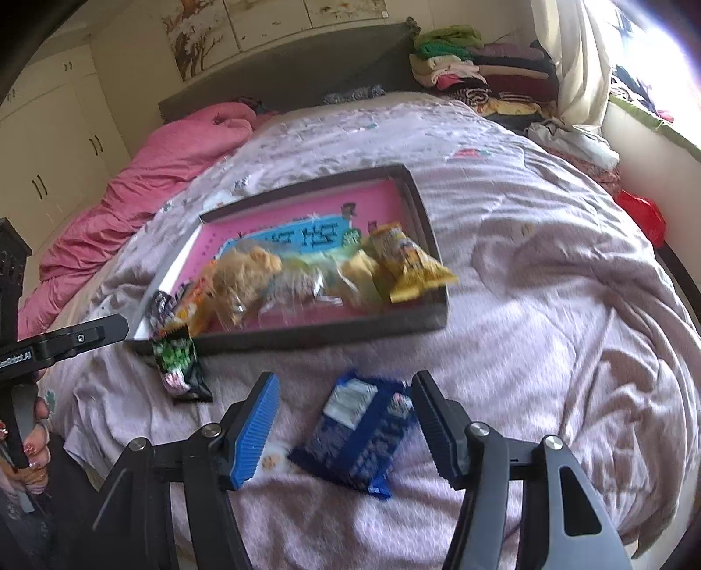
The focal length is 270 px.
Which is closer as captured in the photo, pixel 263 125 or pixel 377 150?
pixel 377 150

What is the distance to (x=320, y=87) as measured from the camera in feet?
4.649

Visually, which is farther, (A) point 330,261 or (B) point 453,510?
(A) point 330,261

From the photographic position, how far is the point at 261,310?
0.181m

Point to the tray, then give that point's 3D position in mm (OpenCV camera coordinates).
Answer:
(307,336), at (-25, 18, 168)

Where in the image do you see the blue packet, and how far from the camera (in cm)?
(364, 434), 12.6 cm

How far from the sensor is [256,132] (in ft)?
3.185

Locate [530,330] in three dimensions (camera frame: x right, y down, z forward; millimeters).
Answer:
(125, 16, 152)

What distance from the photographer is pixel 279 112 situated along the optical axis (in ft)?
5.105

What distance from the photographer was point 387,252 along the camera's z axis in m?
0.180

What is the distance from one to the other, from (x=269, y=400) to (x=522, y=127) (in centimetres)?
173.0

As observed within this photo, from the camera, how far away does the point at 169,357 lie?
0.166m

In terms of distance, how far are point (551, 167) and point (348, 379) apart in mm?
426

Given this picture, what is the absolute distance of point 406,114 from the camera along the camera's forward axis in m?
0.668

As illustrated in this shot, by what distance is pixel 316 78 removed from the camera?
1.373m

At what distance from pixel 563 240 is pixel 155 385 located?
1.283 feet

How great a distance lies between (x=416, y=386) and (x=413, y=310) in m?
0.054

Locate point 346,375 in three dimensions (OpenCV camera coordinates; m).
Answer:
(-0.001, 0.042, 0.159)

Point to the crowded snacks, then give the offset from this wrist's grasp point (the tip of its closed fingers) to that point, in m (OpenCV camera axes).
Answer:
[307, 281], offset (-0.028, -0.054, 0.051)

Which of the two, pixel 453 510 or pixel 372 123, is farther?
pixel 372 123
